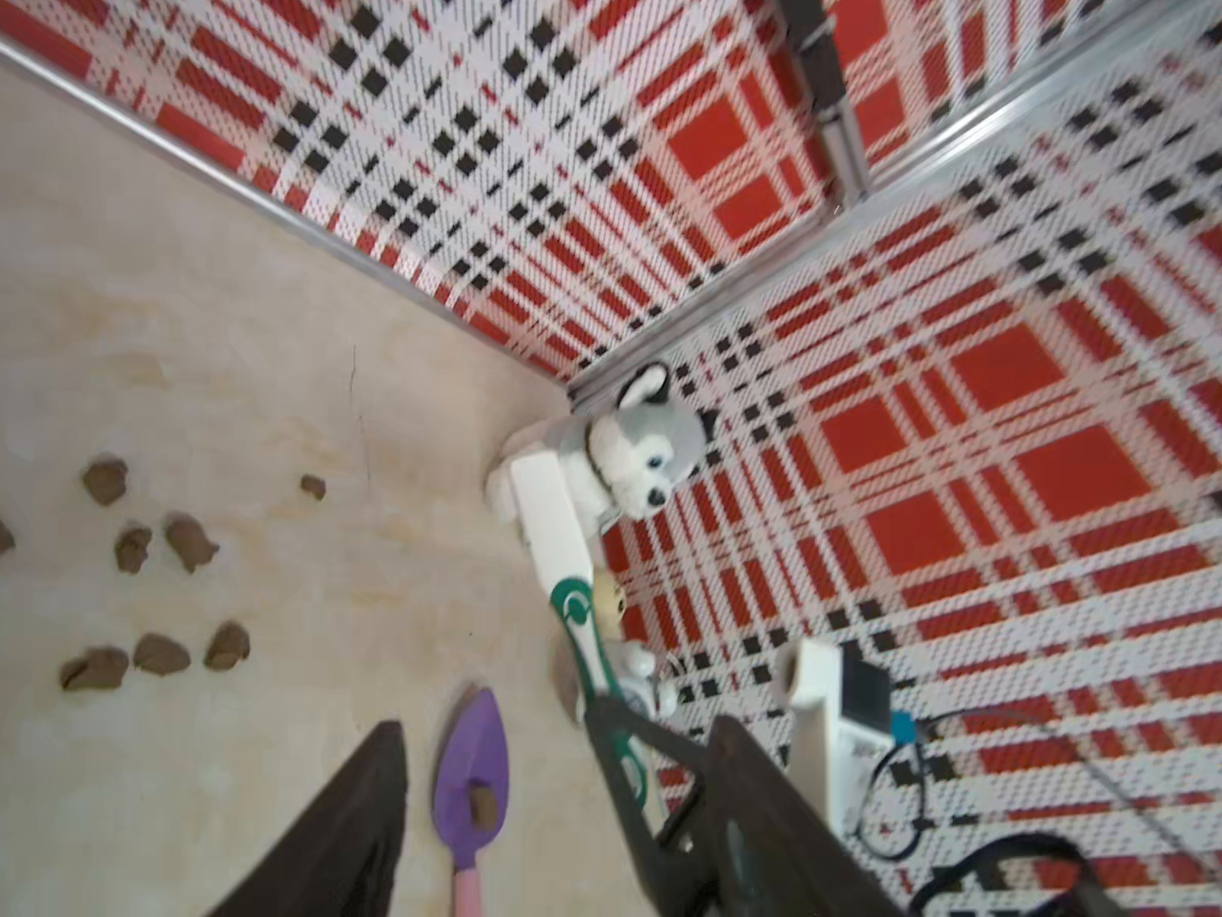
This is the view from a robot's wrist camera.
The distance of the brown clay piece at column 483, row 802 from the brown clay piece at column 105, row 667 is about 258 mm.
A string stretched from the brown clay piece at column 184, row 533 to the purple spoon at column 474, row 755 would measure 253 mm.
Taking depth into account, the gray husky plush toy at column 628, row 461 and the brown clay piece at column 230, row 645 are 329 mm apart.
